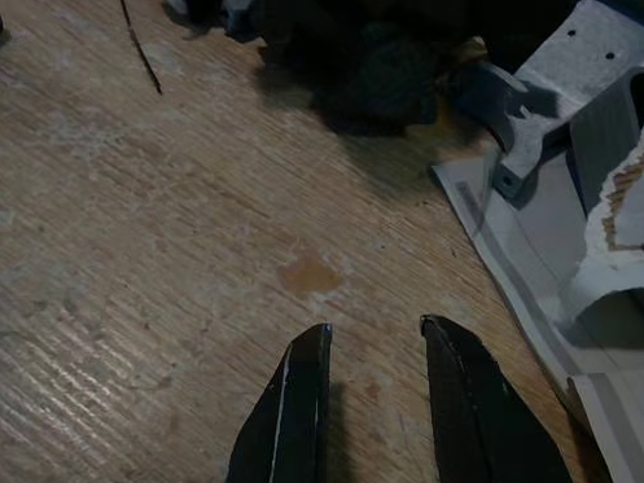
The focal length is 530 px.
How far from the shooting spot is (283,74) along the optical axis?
0.606ft

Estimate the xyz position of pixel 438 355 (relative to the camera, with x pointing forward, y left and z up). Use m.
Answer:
(0.099, -0.022, -0.022)

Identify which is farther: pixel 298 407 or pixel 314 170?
pixel 314 170

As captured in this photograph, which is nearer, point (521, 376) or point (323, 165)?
point (521, 376)

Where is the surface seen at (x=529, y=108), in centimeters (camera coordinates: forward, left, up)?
(18.3, -7.3, 4.7)

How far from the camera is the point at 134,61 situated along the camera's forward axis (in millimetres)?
176

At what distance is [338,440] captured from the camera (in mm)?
115

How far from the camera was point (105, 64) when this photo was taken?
0.570ft

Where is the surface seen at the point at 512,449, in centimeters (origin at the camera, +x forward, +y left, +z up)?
(7.0, -2.6, -2.9)

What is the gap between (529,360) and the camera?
0.135m

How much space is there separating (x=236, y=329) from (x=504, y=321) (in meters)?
0.072

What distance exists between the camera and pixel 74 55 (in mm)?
173

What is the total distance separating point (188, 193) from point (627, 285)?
0.117 meters

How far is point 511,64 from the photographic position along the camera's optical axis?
0.587 ft

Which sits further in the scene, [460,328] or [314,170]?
[314,170]

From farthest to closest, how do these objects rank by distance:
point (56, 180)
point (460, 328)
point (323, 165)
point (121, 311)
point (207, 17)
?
1. point (207, 17)
2. point (323, 165)
3. point (56, 180)
4. point (121, 311)
5. point (460, 328)

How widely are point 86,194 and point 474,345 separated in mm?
109

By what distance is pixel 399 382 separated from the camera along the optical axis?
123mm

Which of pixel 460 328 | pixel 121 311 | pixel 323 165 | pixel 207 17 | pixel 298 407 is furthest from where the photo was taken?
pixel 207 17

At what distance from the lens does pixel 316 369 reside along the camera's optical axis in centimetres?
8.7

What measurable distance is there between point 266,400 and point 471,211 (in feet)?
0.330

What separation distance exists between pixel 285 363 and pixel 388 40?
10.5 cm

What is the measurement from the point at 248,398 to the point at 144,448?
0.023m
